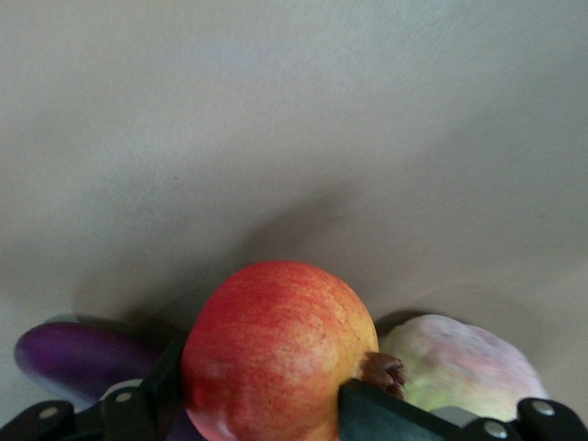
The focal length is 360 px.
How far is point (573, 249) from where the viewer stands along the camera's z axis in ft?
0.572

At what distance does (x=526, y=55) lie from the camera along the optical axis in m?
0.149

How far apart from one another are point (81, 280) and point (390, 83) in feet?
0.611

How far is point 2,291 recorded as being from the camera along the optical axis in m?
0.194

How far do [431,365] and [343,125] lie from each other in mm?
112

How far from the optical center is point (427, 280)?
183mm

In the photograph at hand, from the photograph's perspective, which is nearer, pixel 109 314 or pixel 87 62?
pixel 87 62

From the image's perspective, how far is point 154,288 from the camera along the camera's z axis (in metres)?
0.191

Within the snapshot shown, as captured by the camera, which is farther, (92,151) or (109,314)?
(109,314)

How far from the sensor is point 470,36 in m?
0.147

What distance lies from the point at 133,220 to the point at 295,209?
0.082 meters

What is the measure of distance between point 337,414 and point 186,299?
106mm

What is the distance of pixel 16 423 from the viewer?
0.097 metres

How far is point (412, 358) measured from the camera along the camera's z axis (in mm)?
159

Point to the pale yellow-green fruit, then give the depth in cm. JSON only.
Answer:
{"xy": [460, 367], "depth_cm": 14.8}

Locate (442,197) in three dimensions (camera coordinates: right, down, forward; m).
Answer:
(0.070, -0.011, 0.169)

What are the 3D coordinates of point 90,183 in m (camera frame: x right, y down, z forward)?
(-0.102, -0.019, 0.174)

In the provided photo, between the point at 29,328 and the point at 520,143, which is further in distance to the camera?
the point at 29,328
